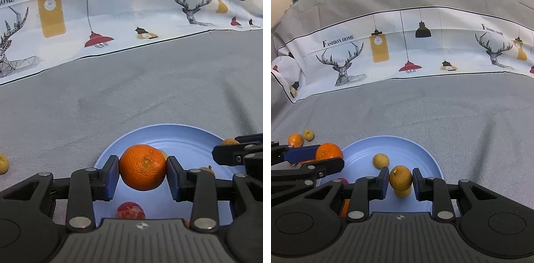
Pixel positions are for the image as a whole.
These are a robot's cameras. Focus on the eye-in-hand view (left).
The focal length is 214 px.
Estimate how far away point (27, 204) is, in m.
0.064
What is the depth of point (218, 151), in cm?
18.1
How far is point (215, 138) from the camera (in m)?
0.278
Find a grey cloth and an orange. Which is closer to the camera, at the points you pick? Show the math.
Grey cloth: at (178, 89), depth ≈ 39.9 cm
Orange: at (143, 166), depth ≈ 13.8 cm
Compare the depths: 13.8 < 39.9
Closer to the camera: orange
